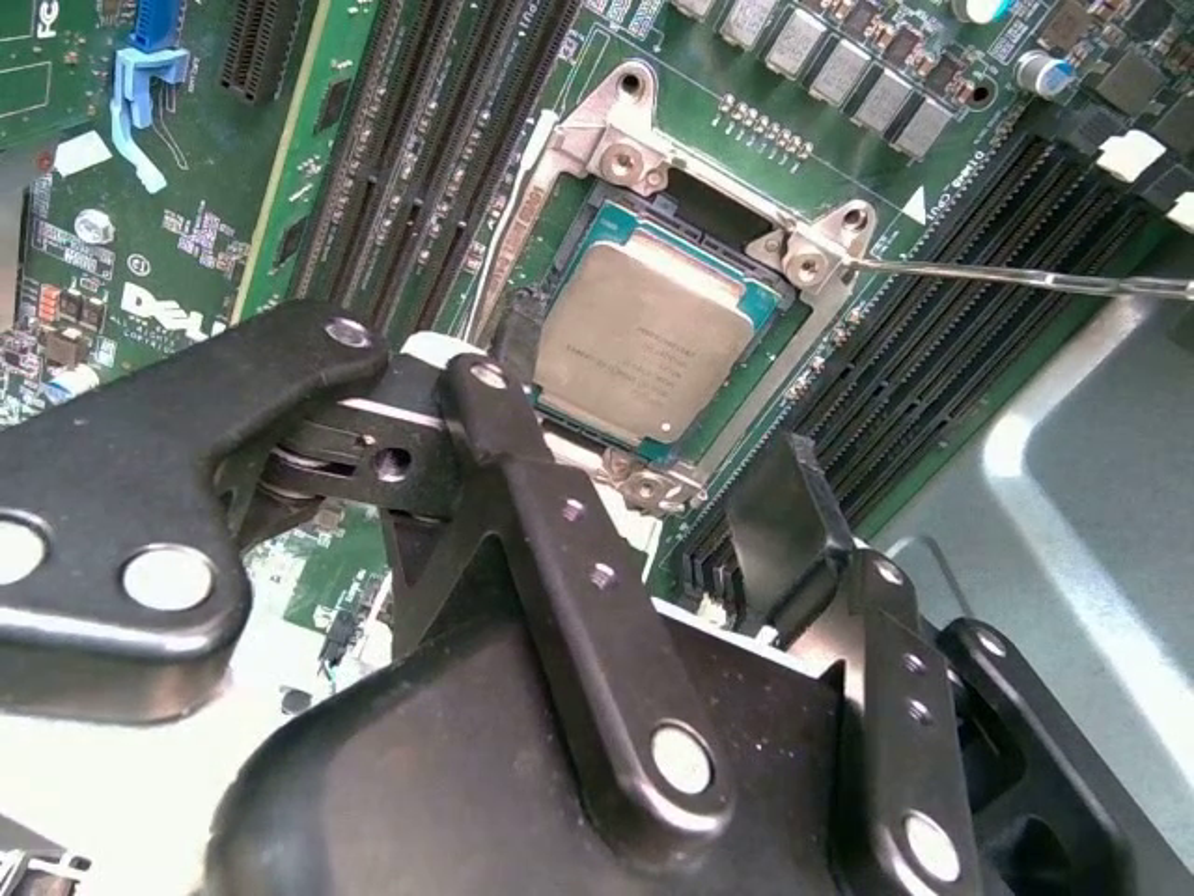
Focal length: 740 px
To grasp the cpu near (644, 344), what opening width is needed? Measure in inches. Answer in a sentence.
To fit around the cpu near (644, 344), the fingers should spread 1.7 in.

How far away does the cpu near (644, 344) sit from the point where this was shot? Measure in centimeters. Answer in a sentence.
Measured from the camera, the cpu near (644, 344) is 16.9 cm away.

